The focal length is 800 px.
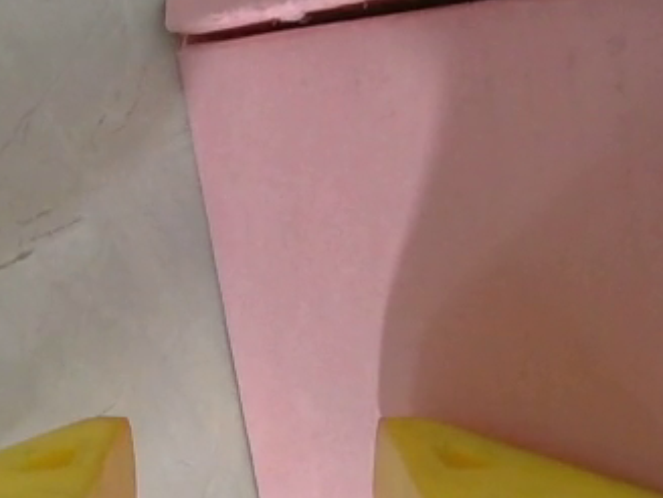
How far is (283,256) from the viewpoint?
0.109 meters

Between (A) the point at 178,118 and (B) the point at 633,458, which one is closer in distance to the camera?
(B) the point at 633,458

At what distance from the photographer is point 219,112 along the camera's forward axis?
0.108 meters

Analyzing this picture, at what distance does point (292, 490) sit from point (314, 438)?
0.043 feet

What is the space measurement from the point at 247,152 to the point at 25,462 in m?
0.048

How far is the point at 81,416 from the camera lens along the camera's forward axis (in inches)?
4.21

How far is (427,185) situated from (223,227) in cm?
3.8

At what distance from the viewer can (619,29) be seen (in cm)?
6.8

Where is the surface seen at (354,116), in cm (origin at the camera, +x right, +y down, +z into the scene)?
(0.3, -1.5, 9.2)

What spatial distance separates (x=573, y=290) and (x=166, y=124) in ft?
0.197

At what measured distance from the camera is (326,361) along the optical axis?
109mm

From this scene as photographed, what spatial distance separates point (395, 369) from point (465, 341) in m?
0.013

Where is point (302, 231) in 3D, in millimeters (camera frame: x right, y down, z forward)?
(-4, -2, 105)

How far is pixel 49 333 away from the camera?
0.335 feet

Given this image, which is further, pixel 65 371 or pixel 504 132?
pixel 65 371

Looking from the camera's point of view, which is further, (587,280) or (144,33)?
(144,33)

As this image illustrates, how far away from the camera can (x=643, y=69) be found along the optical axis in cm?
6.8

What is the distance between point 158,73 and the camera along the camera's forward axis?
0.109 metres

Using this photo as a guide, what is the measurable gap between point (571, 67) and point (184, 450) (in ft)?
0.258

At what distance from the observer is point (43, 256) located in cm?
10.0

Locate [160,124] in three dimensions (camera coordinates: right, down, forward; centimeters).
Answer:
(-2.4, -1.8, 11.0)
